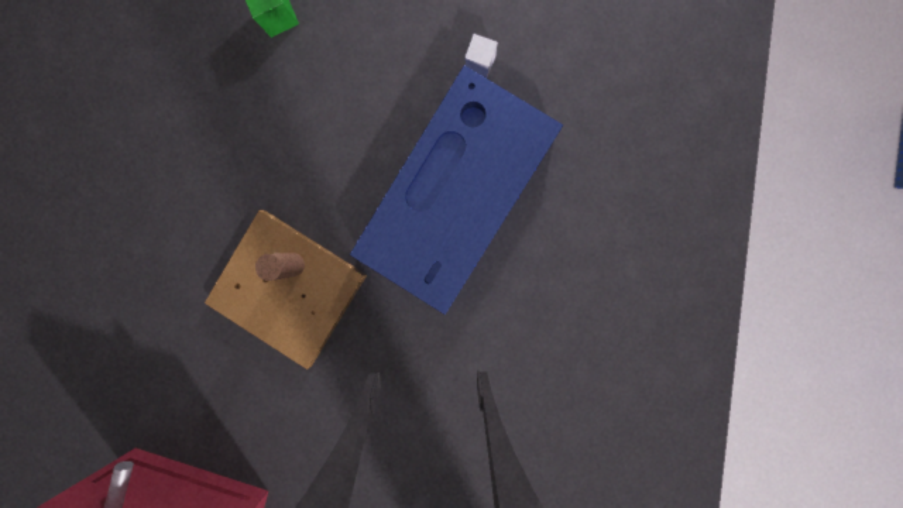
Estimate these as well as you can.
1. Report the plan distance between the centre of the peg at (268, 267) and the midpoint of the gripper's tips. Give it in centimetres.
16.5
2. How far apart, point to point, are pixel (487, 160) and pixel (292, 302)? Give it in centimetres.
23.9
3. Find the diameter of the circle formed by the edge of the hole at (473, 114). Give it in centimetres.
2.4
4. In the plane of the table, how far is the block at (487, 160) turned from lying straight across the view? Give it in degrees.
58
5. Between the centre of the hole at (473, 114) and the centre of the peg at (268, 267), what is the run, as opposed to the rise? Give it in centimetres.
22.9
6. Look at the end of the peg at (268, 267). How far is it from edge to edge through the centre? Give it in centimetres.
2.4
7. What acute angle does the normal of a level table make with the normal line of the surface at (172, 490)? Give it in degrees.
90
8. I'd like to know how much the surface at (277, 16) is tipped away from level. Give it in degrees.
89
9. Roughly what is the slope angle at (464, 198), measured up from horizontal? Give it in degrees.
0
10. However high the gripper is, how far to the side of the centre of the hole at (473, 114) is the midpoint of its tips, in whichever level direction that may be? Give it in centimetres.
18.6
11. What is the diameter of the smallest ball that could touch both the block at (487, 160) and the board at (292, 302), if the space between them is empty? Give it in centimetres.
1.5
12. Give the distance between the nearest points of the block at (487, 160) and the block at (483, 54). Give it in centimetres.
1.1
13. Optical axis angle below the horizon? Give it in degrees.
87
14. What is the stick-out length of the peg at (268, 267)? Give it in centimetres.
4.4
